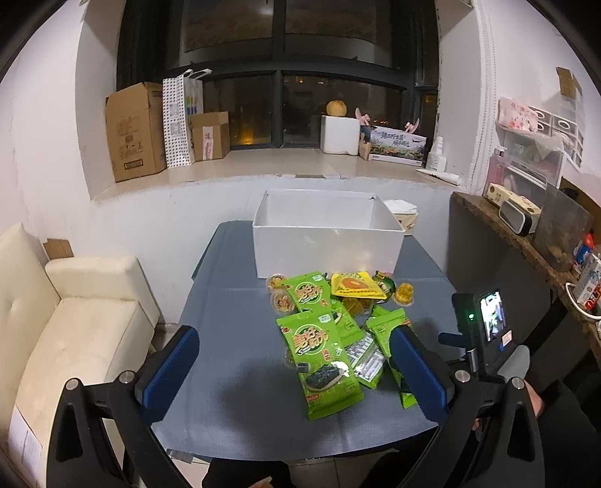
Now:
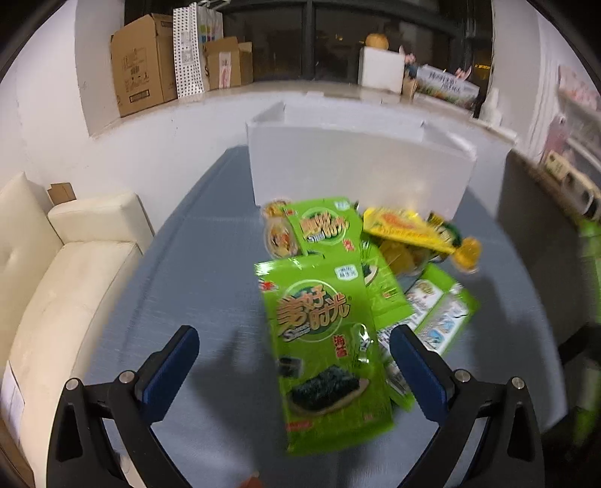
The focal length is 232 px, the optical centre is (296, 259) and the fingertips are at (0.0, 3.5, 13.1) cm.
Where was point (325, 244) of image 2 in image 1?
[310, 303]
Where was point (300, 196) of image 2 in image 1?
[290, 271]
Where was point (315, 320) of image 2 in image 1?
[312, 343]
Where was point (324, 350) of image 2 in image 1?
[318, 358]
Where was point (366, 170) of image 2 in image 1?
[331, 251]
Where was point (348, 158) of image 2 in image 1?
[319, 245]
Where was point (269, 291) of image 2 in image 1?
[287, 332]
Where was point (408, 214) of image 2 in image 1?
[360, 275]
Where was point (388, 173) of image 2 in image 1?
[346, 251]
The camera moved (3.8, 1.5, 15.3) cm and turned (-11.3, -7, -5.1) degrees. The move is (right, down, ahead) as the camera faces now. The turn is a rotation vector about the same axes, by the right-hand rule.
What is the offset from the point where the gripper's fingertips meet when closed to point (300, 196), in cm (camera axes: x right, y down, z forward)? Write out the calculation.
Match in image 1: (290, 271)
Lens distortion: small
With the camera's turn undone = (290, 271) rotated by (11.3, 7, 5.1) degrees = (320, 226)
Shift in y = 226 - 196 = 30 px
Pixels from centre = 226 - 259 = -33 px
Depth = (focal length * move down - pixels from centre * move ahead) / shift = (232 * 1.5 - (-33) * 15.3) / 30 = (348 - (-504.9)) / 30 = 852.9 / 30 = 28.4 cm
Right of the camera ~ 0.6 cm
Down from the camera ~ -8.0 cm
From the fingertips = (right, down, depth) - fingertips = (0.6, -8.0, 28.4) - (0.0, 3.5, 13.1) = (0.6, -11.5, 15.3) cm
Would closing now pinch that exact spot? no
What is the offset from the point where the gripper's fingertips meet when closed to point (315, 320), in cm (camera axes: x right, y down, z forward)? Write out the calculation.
Match in image 1: (312, 343)
Lens distortion: too large to triangulate
Depth by eye ~ 14.6 cm
Right of the camera = (x - centre x) * depth / focal length = (315 - 296) * 14.6 / 232 = 1.2 cm
Down from the camera = (y - centre y) * depth / focal length = (320 - 259) * 14.6 / 232 = 3.8 cm
From the fingertips = (right, down, depth) - fingertips = (1.2, 3.8, 14.6) - (0.0, 3.5, 13.1) = (1.2, 0.3, 1.5) cm
Would closing now pinch that exact spot? maybe
